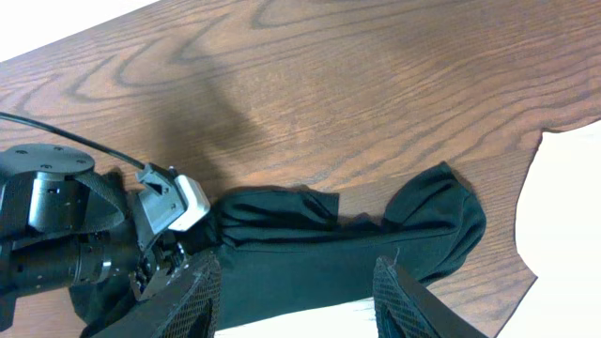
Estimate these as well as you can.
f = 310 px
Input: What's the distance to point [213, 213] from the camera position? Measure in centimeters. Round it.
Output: 42 cm
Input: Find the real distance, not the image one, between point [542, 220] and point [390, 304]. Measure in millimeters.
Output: 350 mm
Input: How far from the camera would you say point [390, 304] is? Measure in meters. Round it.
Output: 0.08 m
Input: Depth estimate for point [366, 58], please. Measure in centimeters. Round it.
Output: 40 cm
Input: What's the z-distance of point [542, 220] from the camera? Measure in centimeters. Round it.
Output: 33 cm
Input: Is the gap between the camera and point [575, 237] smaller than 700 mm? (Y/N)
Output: Y
